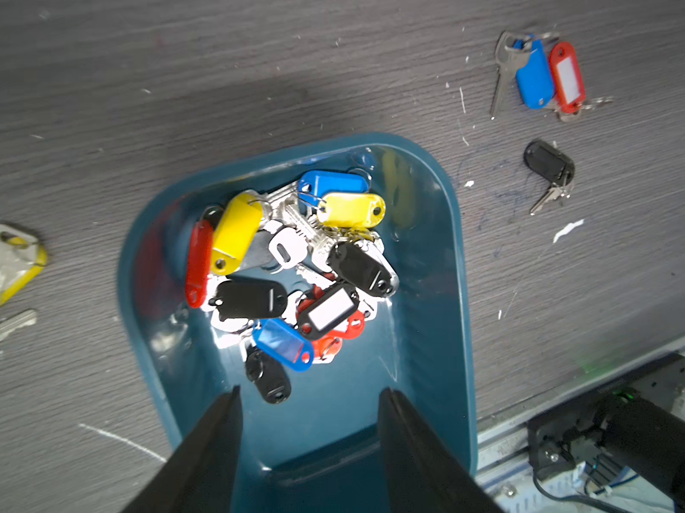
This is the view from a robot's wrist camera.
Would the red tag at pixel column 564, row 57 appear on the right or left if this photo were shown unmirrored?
right

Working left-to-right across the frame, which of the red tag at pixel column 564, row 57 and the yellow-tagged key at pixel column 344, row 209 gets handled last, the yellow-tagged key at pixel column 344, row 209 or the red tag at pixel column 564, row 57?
the red tag

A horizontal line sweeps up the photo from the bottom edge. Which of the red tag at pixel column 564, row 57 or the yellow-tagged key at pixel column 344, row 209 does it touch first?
the yellow-tagged key

